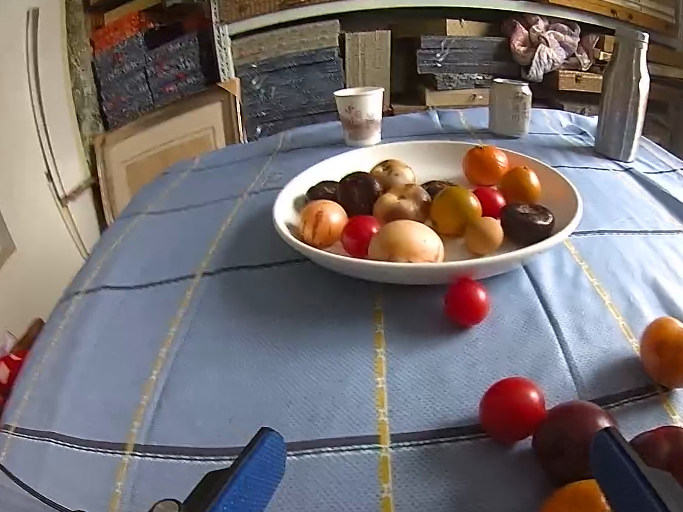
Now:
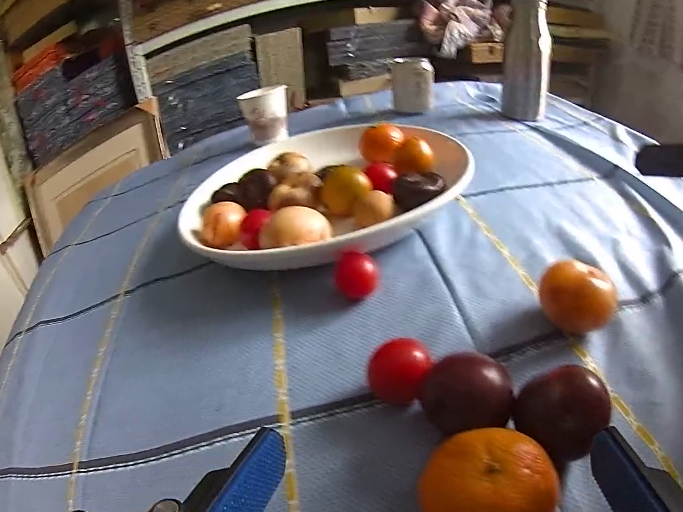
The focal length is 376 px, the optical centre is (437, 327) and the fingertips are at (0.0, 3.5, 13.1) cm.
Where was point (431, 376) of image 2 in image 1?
[547, 420]
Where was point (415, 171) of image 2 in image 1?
[524, 201]
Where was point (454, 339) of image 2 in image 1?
[558, 381]
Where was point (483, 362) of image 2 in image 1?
[597, 412]
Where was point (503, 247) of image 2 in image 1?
[604, 293]
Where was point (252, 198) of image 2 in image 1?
[356, 202]
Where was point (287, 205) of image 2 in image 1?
[398, 218]
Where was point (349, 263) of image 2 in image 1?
[461, 288]
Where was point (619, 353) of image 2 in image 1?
out of view
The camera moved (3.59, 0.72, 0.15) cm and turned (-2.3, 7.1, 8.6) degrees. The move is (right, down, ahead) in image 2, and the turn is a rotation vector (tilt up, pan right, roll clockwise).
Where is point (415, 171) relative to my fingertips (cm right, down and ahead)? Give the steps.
Same point in image 1: (524, 201)
Lens distortion: too large to triangulate
Estimated depth: about 30.1 cm
Right of the camera: about -1.9 cm
Down from the camera: about -13.3 cm
Offset = (right, down, depth) - fingertips = (-1.9, -13.3, 30.1) - (0.0, 3.5, 13.1) = (-1.9, -16.8, 17.0) cm
If I closed now, would that point be between the fingertips? no
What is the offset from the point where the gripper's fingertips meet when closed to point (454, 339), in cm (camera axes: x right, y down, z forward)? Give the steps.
Same point in image 1: (558, 381)
Lens distortion: too large to triangulate
Estimated depth: about 20.3 cm
Right of the camera = (x - centre x) * depth / focal length = (454 - 437) * 20.3 / 376 = 0.9 cm
Down from the camera = (y - centre y) * depth / focal length = (339 - 327) * 20.3 / 376 = 0.6 cm
Offset = (right, down, depth) - fingertips = (0.9, 0.6, 20.3) - (0.0, 3.5, 13.1) = (0.9, -2.9, 7.2) cm
If I closed now, would that point be between the fingertips? no
